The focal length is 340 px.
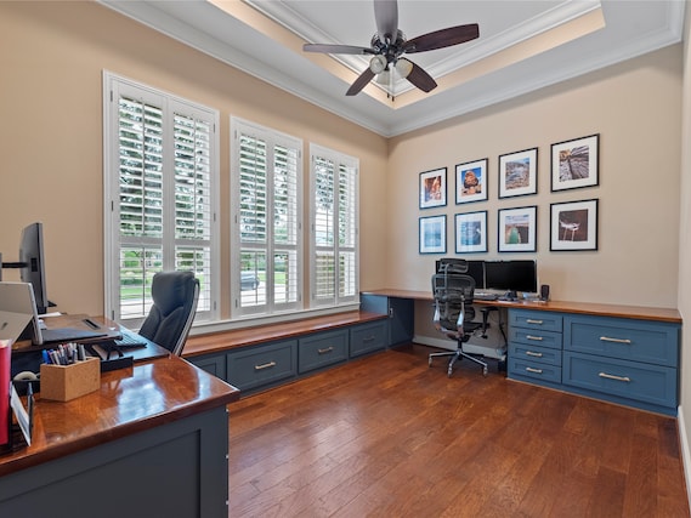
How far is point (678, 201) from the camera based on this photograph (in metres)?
2.96

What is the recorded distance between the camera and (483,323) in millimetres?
3701

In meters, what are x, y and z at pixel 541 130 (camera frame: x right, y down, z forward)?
(2.19, -1.44, 3.80)

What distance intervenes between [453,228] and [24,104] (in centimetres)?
426

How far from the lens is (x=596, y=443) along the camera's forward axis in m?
2.26

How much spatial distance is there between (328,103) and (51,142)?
114 inches

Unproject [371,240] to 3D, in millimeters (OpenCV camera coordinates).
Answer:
(380, -269, 5040)

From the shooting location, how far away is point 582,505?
5.58 feet

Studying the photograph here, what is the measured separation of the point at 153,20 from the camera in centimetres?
286

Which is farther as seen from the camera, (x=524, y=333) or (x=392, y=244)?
(x=392, y=244)

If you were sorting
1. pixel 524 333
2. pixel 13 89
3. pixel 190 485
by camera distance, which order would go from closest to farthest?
pixel 190 485
pixel 13 89
pixel 524 333

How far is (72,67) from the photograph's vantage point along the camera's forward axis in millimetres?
2521

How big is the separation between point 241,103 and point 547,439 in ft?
12.8

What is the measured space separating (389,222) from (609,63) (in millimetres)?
3058

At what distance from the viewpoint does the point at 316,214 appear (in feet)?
13.8

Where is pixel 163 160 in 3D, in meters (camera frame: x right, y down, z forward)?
(-1.55, -0.84, 2.92)

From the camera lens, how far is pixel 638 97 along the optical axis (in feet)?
10.5

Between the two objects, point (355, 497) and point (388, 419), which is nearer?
point (355, 497)

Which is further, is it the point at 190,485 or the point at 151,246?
the point at 151,246

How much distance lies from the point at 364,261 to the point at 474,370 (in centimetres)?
204

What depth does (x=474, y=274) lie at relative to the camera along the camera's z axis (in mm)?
4040

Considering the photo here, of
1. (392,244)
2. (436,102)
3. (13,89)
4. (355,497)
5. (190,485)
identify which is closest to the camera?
(190,485)

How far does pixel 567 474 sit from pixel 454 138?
384 cm
